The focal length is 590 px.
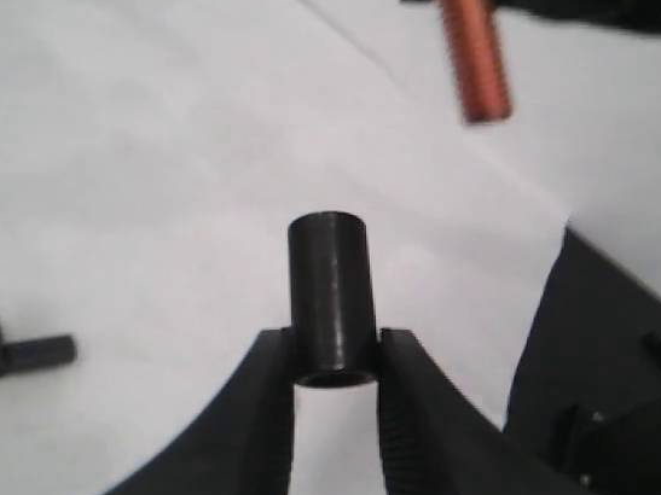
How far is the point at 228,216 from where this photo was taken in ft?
1.426

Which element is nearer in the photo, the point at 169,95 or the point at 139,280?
the point at 139,280

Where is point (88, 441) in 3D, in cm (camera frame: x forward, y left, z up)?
(30.9, 12.2, -9.7)

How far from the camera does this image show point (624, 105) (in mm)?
603

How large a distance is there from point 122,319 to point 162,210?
0.292 ft

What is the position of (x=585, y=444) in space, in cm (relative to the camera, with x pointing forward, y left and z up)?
(45.1, -18.7, -14.4)

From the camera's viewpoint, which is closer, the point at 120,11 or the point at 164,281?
the point at 164,281

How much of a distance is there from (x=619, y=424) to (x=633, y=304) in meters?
0.204

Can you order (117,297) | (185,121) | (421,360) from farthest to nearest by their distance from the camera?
(185,121) > (117,297) > (421,360)

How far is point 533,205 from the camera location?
24.83 inches

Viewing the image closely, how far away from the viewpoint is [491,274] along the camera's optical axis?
0.532 m

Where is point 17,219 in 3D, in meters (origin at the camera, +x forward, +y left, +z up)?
(0.359, 0.187, 0.017)

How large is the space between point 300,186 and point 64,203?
0.593 feet

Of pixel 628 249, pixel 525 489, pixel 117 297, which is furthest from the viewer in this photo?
pixel 628 249

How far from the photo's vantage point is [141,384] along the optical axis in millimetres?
337

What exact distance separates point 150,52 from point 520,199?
0.390 metres

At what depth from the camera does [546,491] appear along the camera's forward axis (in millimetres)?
67

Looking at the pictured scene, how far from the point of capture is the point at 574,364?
511mm

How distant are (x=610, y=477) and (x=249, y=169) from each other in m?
0.341

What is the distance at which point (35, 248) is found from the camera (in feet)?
1.161

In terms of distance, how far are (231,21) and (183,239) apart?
281 mm

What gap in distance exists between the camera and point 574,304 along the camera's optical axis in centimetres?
56.0
